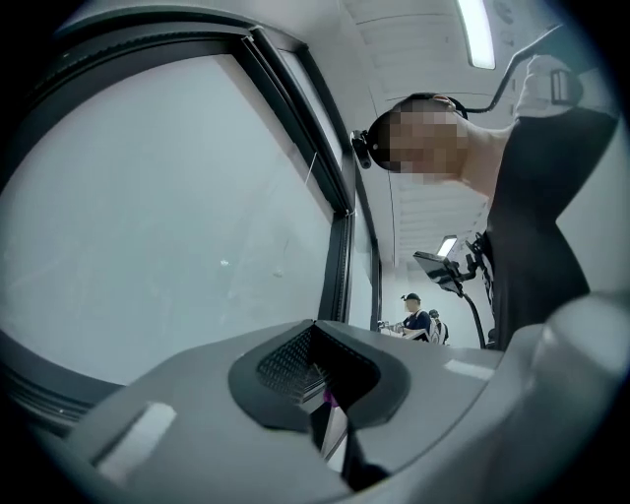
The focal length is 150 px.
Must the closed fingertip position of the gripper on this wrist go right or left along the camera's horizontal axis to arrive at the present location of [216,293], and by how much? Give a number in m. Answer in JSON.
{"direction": "left", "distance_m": 0.195}

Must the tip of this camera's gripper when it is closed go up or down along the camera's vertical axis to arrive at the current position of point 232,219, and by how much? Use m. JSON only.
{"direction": "up", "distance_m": 0.121}

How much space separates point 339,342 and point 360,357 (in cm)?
1.7

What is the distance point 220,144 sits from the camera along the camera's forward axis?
24.6 centimetres

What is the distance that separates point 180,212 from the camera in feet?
0.624

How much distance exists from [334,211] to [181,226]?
720 millimetres

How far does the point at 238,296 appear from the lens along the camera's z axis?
0.934 ft

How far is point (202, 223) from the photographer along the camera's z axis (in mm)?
226

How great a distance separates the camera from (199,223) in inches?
8.70

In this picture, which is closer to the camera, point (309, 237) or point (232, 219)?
point (232, 219)

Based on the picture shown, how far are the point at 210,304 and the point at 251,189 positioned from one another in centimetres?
27.1

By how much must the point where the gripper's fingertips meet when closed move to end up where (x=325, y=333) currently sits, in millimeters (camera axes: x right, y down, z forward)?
(-2, -1, -22)

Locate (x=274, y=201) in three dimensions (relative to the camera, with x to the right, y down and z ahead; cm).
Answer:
(-11.9, -14.2, 40.1)

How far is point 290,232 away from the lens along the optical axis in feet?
1.525

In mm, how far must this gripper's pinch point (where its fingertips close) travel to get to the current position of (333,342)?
29

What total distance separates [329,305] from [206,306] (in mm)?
451

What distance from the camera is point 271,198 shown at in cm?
39.2

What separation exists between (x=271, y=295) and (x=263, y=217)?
205 mm

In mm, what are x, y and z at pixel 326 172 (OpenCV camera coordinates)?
(43, -330, 579)

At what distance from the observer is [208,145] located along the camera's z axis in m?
0.221

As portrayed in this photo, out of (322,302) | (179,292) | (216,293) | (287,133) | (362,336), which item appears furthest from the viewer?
(322,302)

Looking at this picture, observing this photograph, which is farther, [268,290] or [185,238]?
[268,290]

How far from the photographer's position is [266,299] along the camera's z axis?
0.353 m

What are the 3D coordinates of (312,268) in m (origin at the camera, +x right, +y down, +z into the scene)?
(-0.014, 0.066, 0.573)

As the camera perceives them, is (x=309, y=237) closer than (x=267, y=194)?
No

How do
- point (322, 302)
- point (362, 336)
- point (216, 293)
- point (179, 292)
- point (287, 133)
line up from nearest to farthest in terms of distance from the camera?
point (362, 336), point (179, 292), point (216, 293), point (287, 133), point (322, 302)

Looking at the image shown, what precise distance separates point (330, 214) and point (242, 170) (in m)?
0.530
